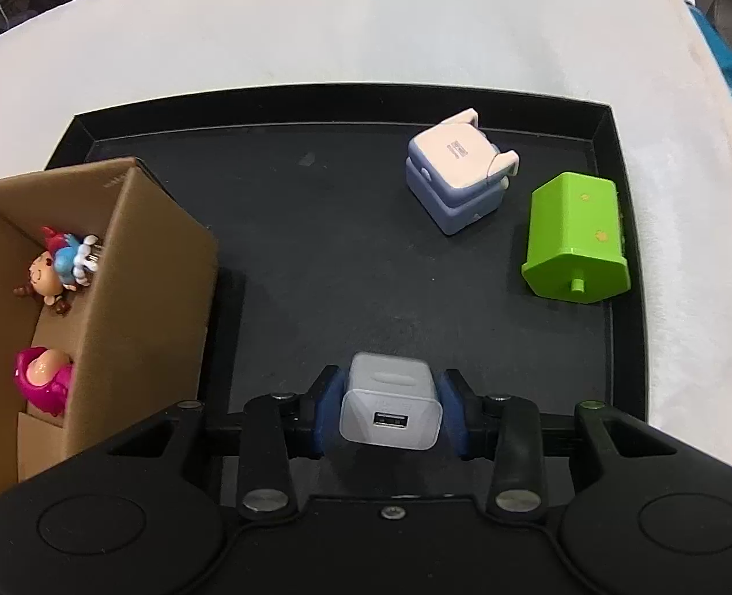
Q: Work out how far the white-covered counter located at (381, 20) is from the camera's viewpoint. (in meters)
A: Approx. 0.301 meters
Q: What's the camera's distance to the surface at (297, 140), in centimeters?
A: Approx. 27.3 centimeters
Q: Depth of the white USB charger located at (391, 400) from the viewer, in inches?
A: Approx. 5.2 inches
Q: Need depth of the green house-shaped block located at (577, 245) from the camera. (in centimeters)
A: Approx. 17.6 centimeters
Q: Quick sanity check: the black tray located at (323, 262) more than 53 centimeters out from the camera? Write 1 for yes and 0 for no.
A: 0
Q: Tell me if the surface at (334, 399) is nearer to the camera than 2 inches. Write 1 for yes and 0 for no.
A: 0
